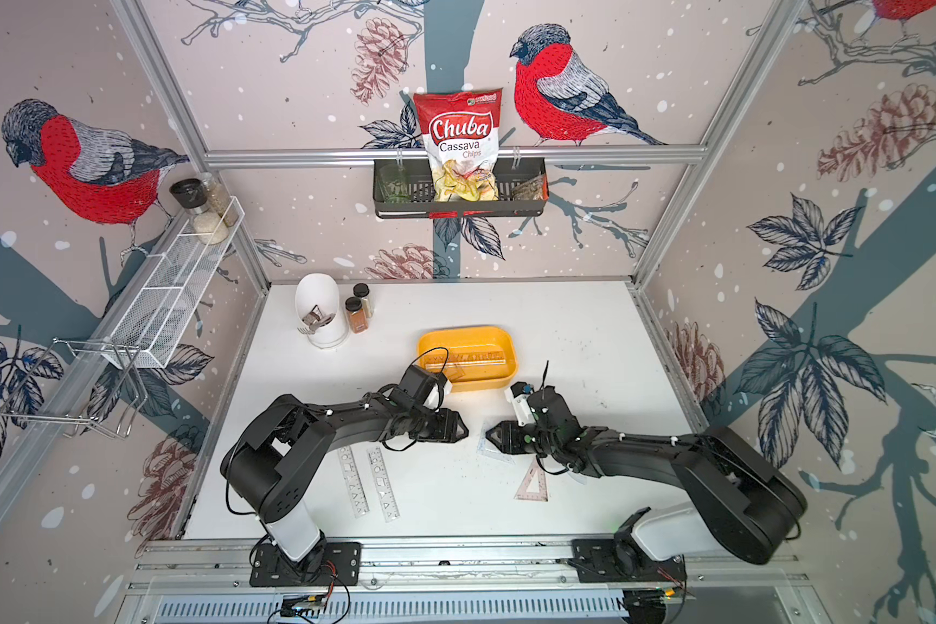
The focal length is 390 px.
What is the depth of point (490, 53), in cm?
81.8
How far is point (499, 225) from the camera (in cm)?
116.3
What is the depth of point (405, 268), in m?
1.25
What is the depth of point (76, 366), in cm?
61.3
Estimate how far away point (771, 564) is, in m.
0.42
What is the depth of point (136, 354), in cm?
61.2
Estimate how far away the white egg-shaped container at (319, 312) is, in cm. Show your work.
Edge pixels: (312, 274), (326, 349)
True size ≈ 20.4 cm
Apparent size = sqrt((326 - 312)^2 + (349 - 274)^2) = 76 px
Depth = focal length * true size / apparent size = 390 * 20.4 / 76 = 104.7 cm
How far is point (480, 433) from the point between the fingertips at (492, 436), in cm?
3.2
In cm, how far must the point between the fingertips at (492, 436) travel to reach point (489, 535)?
20.0
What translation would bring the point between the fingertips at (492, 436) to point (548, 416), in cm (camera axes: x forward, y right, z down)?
-17.8, 7.6, -9.2
